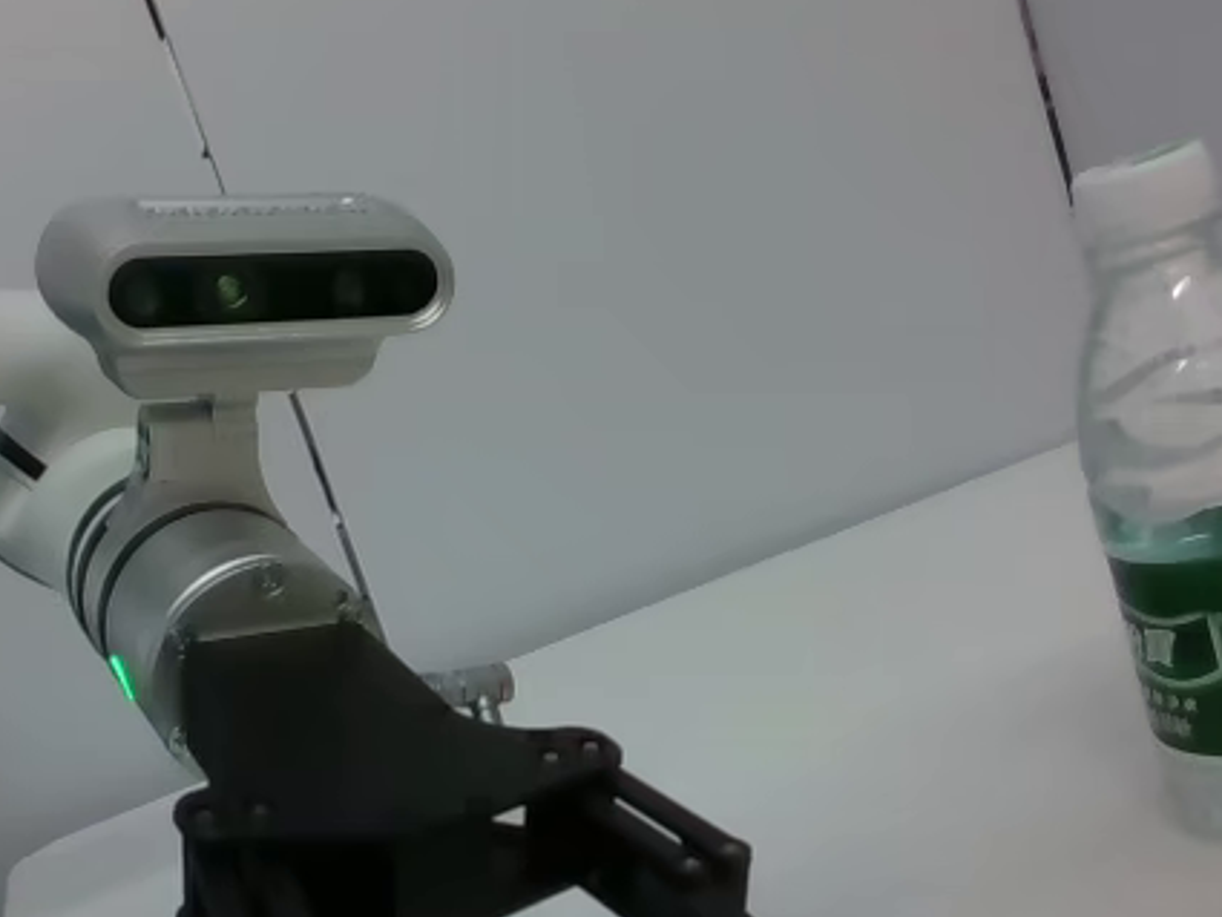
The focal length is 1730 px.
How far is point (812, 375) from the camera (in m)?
0.869
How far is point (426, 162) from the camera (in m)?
0.816
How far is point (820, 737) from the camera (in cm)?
62.5
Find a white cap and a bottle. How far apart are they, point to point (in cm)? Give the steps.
White cap: at (1148, 196), depth ≈ 41.5 cm
Bottle: at (1211, 455), depth ≈ 42.2 cm
Gap across the image ≈ 6.3 cm
Depth gap = 42.2 - 41.5 = 0.7 cm
Total distance = sqrt(gap across the image^2 + depth gap^2) = sqrt(6.3^2 + 0.7^2) = 6.3 cm
